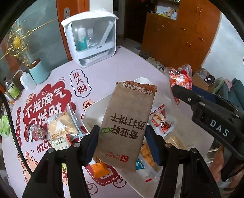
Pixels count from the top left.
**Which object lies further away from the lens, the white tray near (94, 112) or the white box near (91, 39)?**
white box

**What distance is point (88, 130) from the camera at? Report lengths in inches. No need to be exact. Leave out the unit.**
8

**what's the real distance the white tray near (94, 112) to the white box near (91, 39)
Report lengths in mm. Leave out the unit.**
378

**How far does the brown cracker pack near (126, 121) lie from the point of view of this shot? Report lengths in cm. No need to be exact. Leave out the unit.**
11

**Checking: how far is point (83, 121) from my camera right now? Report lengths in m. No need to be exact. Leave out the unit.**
0.23

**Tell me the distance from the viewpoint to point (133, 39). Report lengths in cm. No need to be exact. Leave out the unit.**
253

